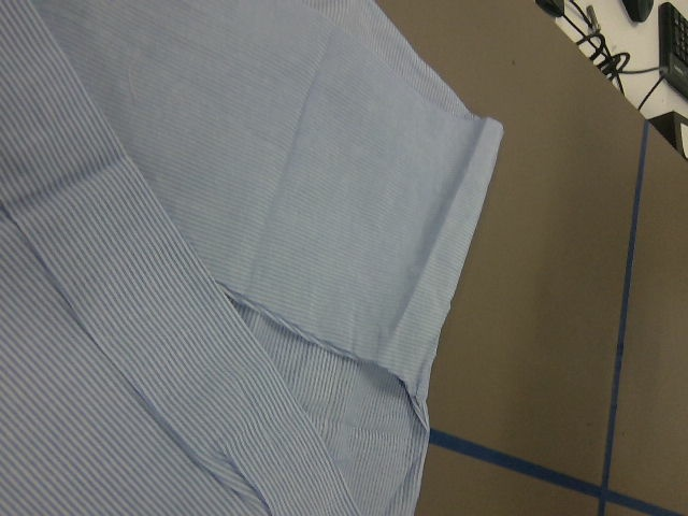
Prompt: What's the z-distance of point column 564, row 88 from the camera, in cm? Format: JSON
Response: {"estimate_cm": 48.5}

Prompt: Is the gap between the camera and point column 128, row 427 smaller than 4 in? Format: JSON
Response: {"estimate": false}

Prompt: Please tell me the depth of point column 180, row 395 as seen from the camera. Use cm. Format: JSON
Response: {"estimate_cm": 25.1}

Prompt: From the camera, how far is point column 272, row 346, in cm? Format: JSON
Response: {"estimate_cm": 28.5}

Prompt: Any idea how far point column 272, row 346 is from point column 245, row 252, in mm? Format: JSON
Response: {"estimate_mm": 56}

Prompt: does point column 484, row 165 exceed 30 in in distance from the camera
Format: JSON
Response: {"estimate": false}

